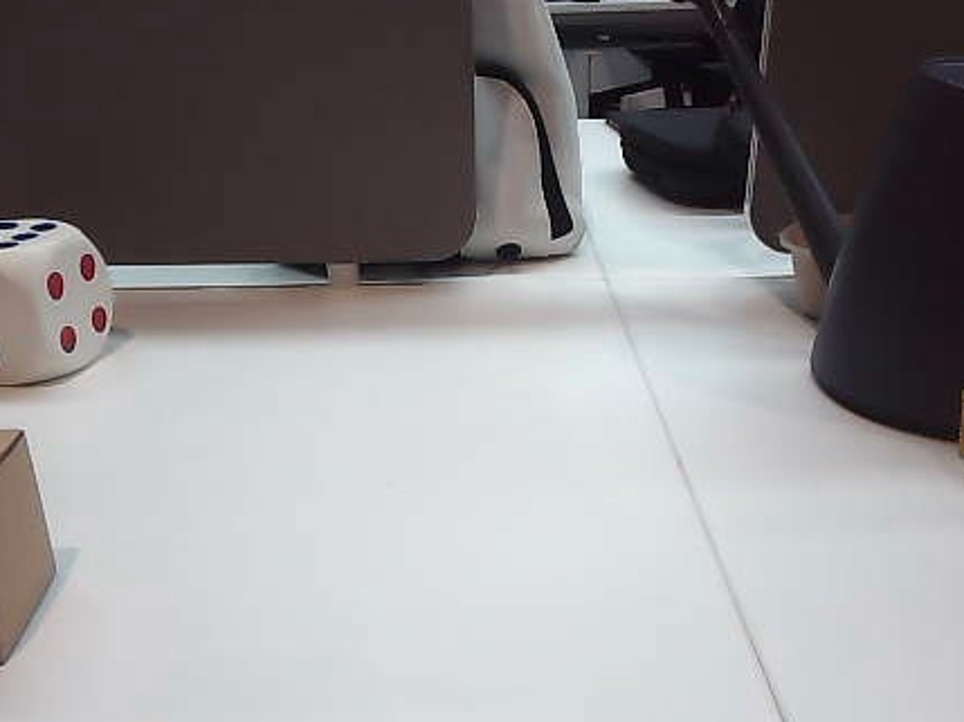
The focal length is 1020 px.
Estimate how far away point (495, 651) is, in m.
0.381
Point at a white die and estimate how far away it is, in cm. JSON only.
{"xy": [16, 295], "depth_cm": 58.5}
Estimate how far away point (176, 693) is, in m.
0.362
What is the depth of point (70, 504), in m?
0.486
